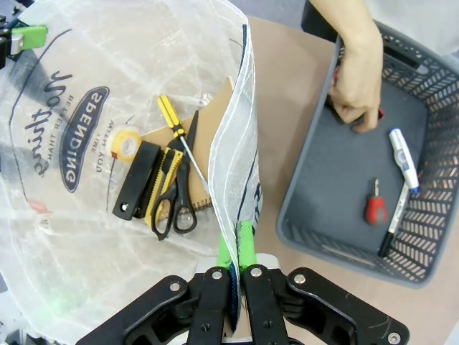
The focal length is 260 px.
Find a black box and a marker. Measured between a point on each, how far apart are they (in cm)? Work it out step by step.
Black box: at (137, 180), depth: about 33.7 cm
Marker: at (403, 159), depth: about 35.1 cm
Difference across the image: about 40.1 cm
Depth difference = 35.1 - 33.7 = 1.4 cm
Total distance = sqrt(difference across the image^2 + depth difference^2) = sqrt(40.1^2 + 1.4^2) = 40.1 cm
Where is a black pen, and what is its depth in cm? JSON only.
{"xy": [394, 223], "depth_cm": 36.2}
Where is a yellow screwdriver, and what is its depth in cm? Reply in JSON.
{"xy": [173, 116], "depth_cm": 33.4}
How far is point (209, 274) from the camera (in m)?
0.101
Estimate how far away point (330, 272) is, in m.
0.370
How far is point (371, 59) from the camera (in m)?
0.260
